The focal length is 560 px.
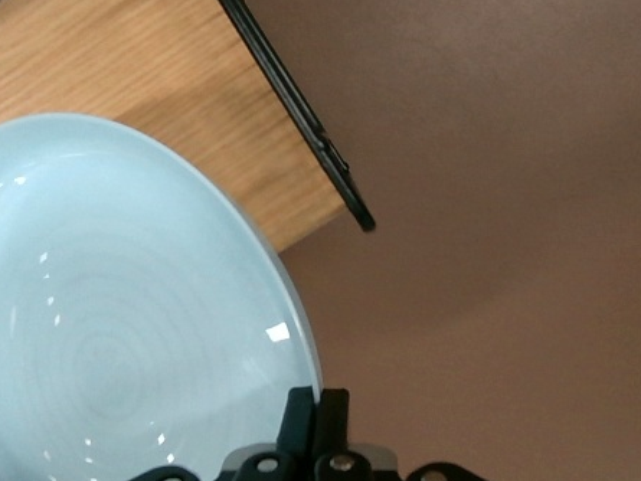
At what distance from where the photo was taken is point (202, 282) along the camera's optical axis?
169 millimetres

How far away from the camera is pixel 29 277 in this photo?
18.9cm

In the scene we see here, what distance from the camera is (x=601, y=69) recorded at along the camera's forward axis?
0.382 metres

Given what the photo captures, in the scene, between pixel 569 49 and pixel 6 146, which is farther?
pixel 569 49

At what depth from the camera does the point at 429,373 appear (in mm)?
430

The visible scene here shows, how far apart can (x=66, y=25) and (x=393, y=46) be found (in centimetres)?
22.2

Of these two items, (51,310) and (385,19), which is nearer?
(51,310)

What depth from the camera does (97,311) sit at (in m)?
0.184

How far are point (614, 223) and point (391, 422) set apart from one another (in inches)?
9.00

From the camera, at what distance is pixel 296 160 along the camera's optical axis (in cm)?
24.4

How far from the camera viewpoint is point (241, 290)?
0.540 ft

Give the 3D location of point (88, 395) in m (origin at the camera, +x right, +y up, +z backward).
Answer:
(-0.077, -0.052, -0.193)

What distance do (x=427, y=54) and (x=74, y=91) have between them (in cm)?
24.1

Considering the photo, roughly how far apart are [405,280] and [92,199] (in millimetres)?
280

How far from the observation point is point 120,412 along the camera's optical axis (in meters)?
0.190

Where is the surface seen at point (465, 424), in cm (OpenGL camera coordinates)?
(11.5, -14.4, -43.8)

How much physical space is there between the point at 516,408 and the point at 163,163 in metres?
0.372

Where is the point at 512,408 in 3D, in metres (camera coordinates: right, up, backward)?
(0.151, -0.132, -0.434)

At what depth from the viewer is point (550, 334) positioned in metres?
0.422

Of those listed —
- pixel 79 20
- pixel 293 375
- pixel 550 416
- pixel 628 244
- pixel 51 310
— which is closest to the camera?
pixel 293 375

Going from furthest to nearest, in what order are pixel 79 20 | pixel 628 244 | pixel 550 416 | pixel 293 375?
1. pixel 550 416
2. pixel 628 244
3. pixel 79 20
4. pixel 293 375

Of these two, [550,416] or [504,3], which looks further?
[550,416]

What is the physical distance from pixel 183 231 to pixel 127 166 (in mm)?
25
